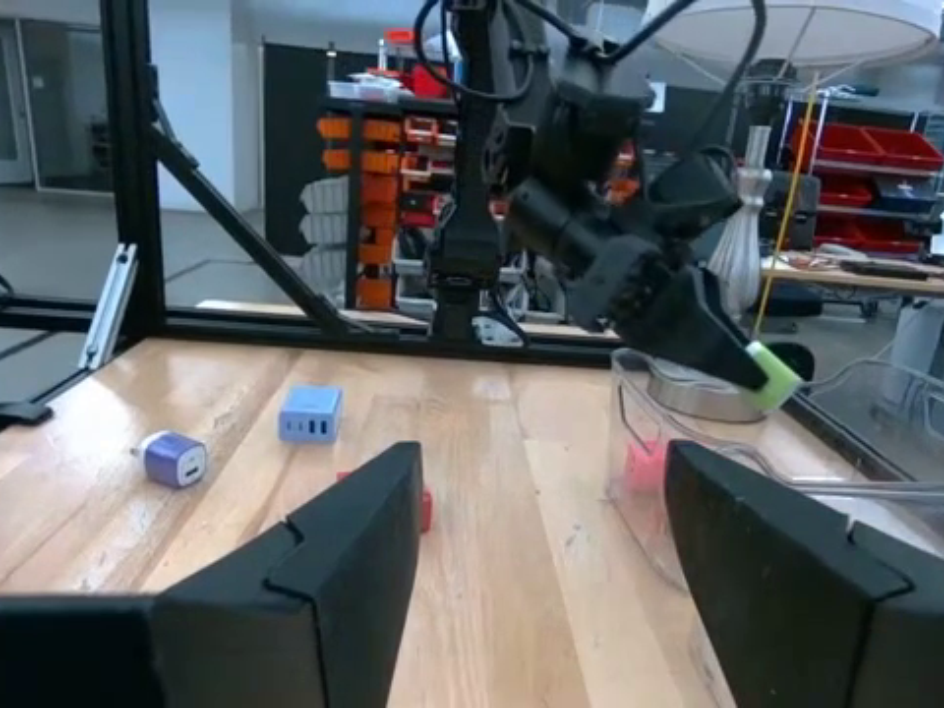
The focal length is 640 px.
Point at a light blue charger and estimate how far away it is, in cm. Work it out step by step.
Location: (309, 413)
Opposite edges: (280, 413), (339, 413)
Size in pixels = 339 - 280 = 59 px
Actual size ≈ 4.7 cm
Depth = focal length · actual size / size in pixels = 640 · 4.7 / 59 = 51.0 cm
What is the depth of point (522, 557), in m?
0.405
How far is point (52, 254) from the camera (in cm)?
345.2
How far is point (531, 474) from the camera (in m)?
0.506
